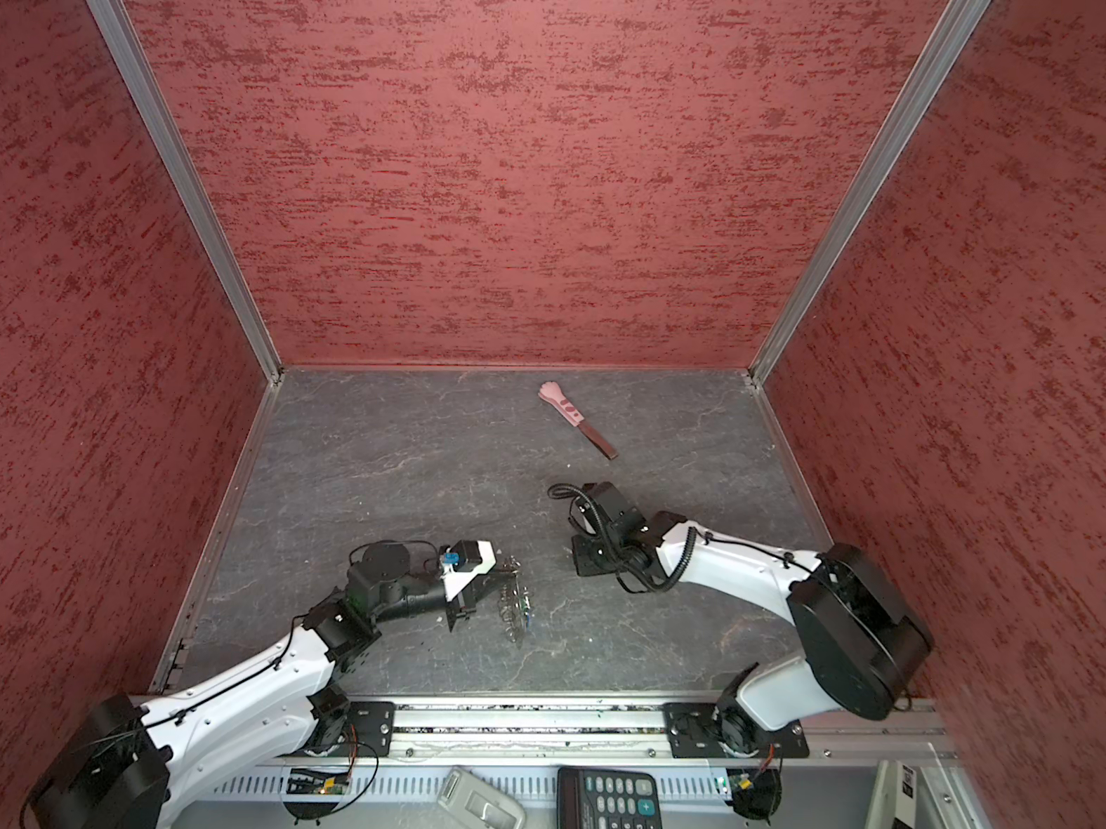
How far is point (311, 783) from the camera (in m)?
0.728
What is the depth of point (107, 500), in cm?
73.4
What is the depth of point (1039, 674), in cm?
62.8
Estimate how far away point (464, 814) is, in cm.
66.6
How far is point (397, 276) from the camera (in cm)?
106.7
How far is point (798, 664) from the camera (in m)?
0.541
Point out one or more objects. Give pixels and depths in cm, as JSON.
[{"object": "grey plastic device", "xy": [489, 811], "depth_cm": 68.2}, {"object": "black calculator", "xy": [593, 804], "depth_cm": 67.6}, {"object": "pink handled knife", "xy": [551, 392], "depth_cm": 115.3}]
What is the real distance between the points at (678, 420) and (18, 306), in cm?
113.1
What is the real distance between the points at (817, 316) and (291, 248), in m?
1.097
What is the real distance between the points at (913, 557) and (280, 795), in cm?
102.2
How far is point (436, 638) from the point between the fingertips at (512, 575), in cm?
21.9
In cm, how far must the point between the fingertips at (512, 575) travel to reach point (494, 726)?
24.5
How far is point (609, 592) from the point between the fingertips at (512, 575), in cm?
25.7
